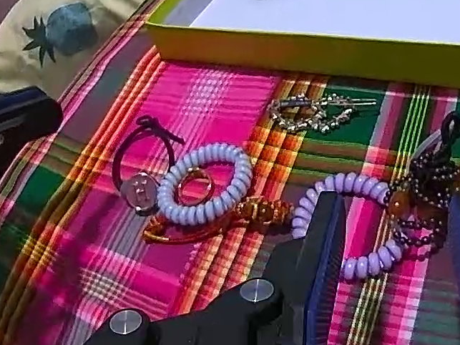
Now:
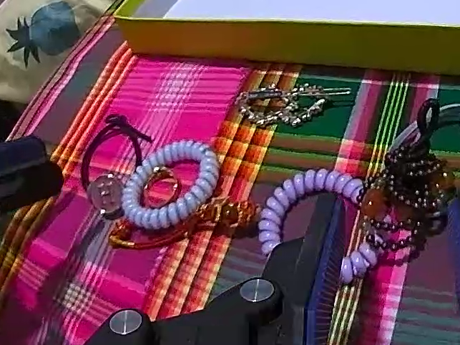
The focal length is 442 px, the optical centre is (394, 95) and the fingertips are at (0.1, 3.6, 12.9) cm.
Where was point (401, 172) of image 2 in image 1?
[425, 176]
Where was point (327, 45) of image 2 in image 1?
[352, 58]
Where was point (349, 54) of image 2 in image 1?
[373, 68]
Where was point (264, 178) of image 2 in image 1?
[295, 180]
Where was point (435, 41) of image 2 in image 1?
[454, 58]
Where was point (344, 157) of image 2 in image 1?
[370, 162]
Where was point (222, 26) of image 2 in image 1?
[251, 37]
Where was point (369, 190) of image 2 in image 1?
[395, 192]
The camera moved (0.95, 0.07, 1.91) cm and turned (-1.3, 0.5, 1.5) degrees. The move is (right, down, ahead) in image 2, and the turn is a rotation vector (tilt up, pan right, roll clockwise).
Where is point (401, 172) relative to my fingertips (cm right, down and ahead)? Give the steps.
In image 1: (425, 176)
Lens distortion: small
Corrected for the turn = (425, 176) rotated by (1.3, -0.5, -1.5) degrees = (423, 165)
Shift in x = 423 - 401 = 22 px
Pixels from centre = 423 - 394 = 29 px
Depth = (focal length * move right - pixels from centre * move ahead) / shift = (442 * 0.95 - 29 * 1.91) / 22 = (419.9 - 55.39) / 22 = 364.51 / 22 = 16.6 cm
Right of the camera = (x - centre x) * depth / focal length = (401 - 394) * 16.6 / 442 = 0.3 cm
Down from the camera = (y - centre y) * depth / focal length = (172 - 95) * 16.6 / 442 = 2.9 cm
From the fingertips = (right, down, depth) - fingertips = (0.3, 2.9, 16.6) - (0.1, 3.6, 12.9) = (0.2, -0.7, 3.7) cm
Is that point where the fingertips would close? no
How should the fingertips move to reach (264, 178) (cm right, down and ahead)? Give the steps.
In image 1: (295, 180)
Lens distortion: too large to triangulate
Depth ≈ 19.3 cm
Right of the camera ≈ -5.9 cm
Down from the camera ≈ 3.8 cm
From the fingertips = (right, down, depth) - fingertips = (-5.9, 3.8, 19.3) - (0.1, 3.6, 12.9) = (-6.0, 0.2, 6.4) cm
Is that point where the fingertips would close? no
